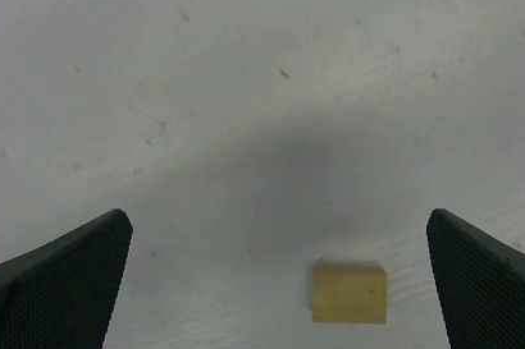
- Tell me the along-axis distance from the gripper's tips to the tiny tan block. Reply in plain English.
- About 1.9 centimeters along the axis.
- Is the tiny tan block sitting left or right of the fingertips? Reply in plain English.
- Right!
